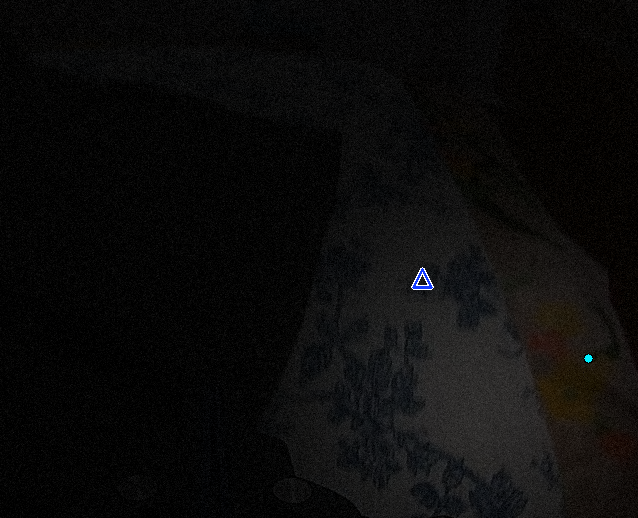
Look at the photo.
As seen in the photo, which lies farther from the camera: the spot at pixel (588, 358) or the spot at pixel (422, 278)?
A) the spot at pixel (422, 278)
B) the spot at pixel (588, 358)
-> B) the spot at pixel (588, 358)
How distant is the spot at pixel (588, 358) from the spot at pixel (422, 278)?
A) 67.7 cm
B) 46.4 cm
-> B) 46.4 cm
